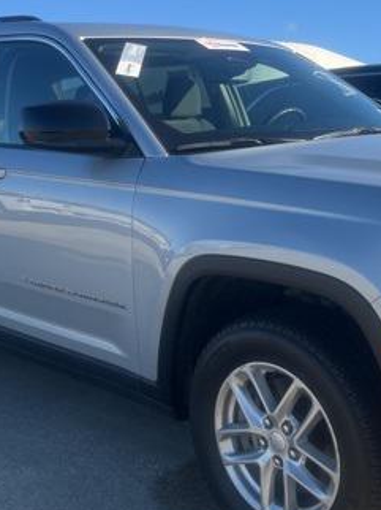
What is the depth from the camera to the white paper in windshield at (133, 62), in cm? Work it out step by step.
Edge pixels: (136, 43), (126, 77)
True size across the view ≈ 14.5 cm
Size in pixels = √((136 - 126)² + (77 - 43)²) = 35 px
Focal length ≈ 850 px
Distance from the camera = focal length × true size / size in pixels = 850 × 14.5 / 35 = 352.1 cm
